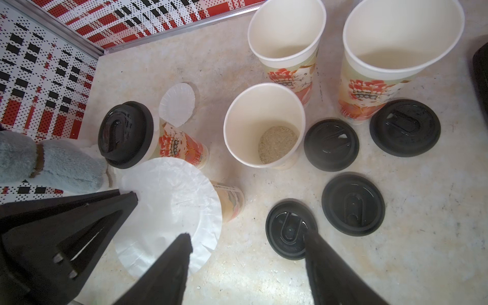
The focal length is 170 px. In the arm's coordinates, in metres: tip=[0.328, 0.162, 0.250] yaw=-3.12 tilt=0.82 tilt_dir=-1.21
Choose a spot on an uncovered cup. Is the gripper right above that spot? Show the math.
Uncovered cup: at (268, 106)
Going straight down, the gripper lands at: (290, 220)
Error right in the image ≈ -0.005 m
Error up in the image ≈ 0.138 m
Image right, in the arm's axes = (cos(yaw), sin(yaw)) = (cos(-3.12), sin(-3.12)) = (-1.000, -0.022)
Image up, in the arm's axes = (-sin(yaw), cos(yaw)) = (0.022, -1.000)
Move = error right × image right + error up × image up = -0.005 × (-1.000, -0.022) + 0.138 × (0.022, -1.000) = (0.008, -0.138) m
Target = tip + move = (0.328, 0.162) + (0.008, -0.138) = (0.336, 0.024) m
Length of the move = √(0.008² + (-0.138)²) = 0.138 m
Lined up (within 0.02 m)? 0.138 ≥ 0.02, so no
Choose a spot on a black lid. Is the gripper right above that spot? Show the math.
Black lid: at (405, 124)
Going straight down, the gripper lands at: (290, 220)
Error right in the image ≈ 0.188 m
Error up in the image ≈ 0.138 m
Image right, in the arm's axes = (cos(yaw), sin(yaw)) = (cos(-3.12), sin(-3.12)) = (-1.000, -0.022)
Image up, in the arm's axes = (-sin(yaw), cos(yaw)) = (0.022, -1.000)
Move = error right × image right + error up × image up = 0.188 × (-1.000, -0.022) + 0.138 × (0.022, -1.000) = (-0.185, -0.142) m
Target = tip + move = (0.328, 0.162) + (-0.185, -0.142) = (0.143, 0.020) m
Length of the move = √((-0.185)² + (-0.142)²) = 0.233 m
Lined up (within 0.02 m)? 0.233 ≥ 0.02, so no
